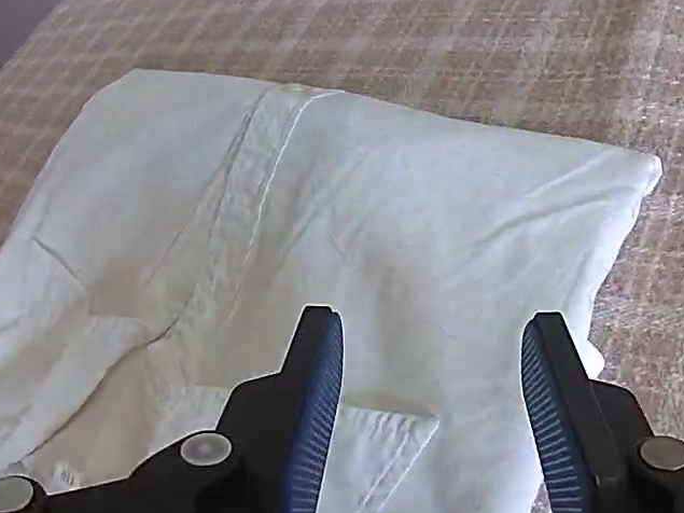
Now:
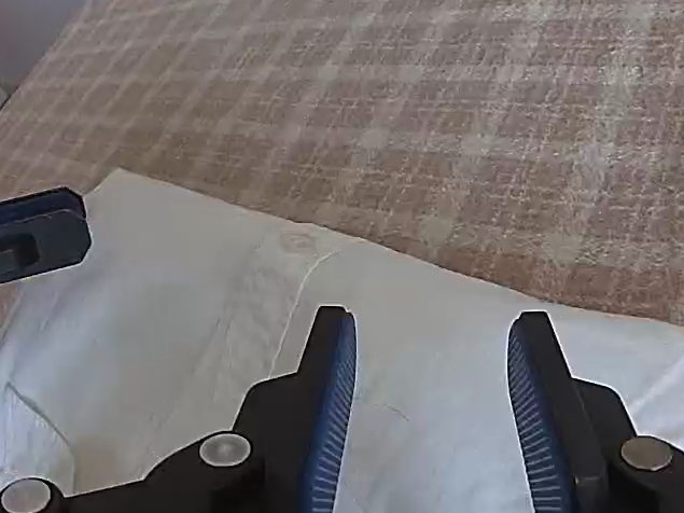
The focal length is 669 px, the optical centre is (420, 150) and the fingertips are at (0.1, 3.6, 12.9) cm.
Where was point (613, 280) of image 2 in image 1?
[551, 125]
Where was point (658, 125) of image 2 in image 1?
[592, 23]
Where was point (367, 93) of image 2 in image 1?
[353, 13]
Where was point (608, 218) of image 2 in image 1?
[547, 88]
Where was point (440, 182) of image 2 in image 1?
[411, 71]
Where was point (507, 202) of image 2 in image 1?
[466, 81]
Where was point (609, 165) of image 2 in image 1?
[550, 52]
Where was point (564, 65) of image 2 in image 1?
out of view
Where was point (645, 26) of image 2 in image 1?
out of view
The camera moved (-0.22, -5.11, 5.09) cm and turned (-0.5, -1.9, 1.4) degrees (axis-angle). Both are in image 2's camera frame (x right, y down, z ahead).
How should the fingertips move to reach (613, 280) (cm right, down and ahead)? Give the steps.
Same point in image 1: (551, 125)
Lens distortion: small
With the camera's turn undone = (551, 125) rotated by (0.5, 1.9, -1.4) degrees = (574, 115)
Shift in y = 115 - 280 = -165 px
Pixels from centre = 115 - 150 = -35 px
Depth = (focal length * move down - pixels from centre * move ahead) / shift = (669 * (-5.11) - (-35) * 5.09) / (-165) = (-3418.59 - (-178.15)) / (-165) = -3240.44 / (-165) = 19.6 cm
Right of the camera ≈ 5.9 cm
Down from the camera ≈ 4.0 cm
Offset = (right, down, depth) - fingertips = (5.9, 4.0, 19.6) - (0.1, 3.6, 12.9) = (5.8, 0.4, 6.7) cm
Would the fingertips close on that exact spot? no
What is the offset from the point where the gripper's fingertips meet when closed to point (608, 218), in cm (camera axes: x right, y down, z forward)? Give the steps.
Same point in image 1: (547, 88)
Lens distortion: small
With the camera's turn undone = (547, 88) rotated by (0.5, 1.9, -1.4) degrees = (569, 78)
Shift in y = 78 - 218 = -140 px
Pixels from centre = 78 - 150 = -72 px
Depth = (focal length * move down - pixels from centre * move ahead) / shift = (669 * (-5.11) - (-72) * 5.09) / (-140) = (-3418.59 - (-366.48)) / (-140) = -3052.11 / (-140) = 21.8 cm
Right of the camera ≈ 6.3 cm
Down from the camera ≈ 2.3 cm
Offset = (right, down, depth) - fingertips = (6.3, 2.3, 21.8) - (0.1, 3.6, 12.9) = (6.2, -1.3, 8.9) cm
Would the fingertips close on that exact spot? no
